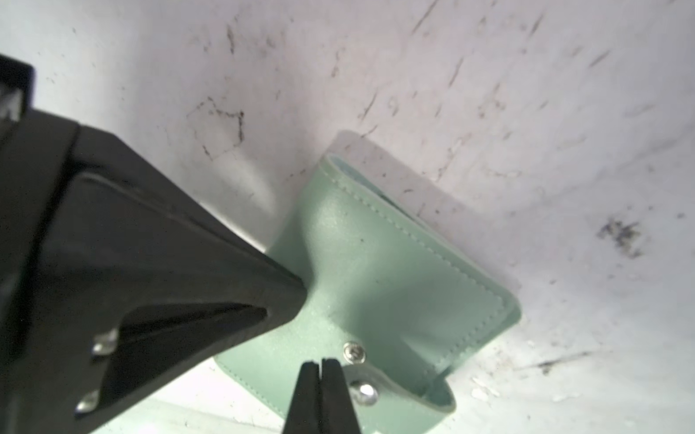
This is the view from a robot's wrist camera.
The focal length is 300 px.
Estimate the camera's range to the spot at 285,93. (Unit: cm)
10.1 cm
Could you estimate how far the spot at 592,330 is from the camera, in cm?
10.7 cm
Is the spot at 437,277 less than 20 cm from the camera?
yes
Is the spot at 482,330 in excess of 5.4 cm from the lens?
yes
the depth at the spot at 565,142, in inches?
3.6 in
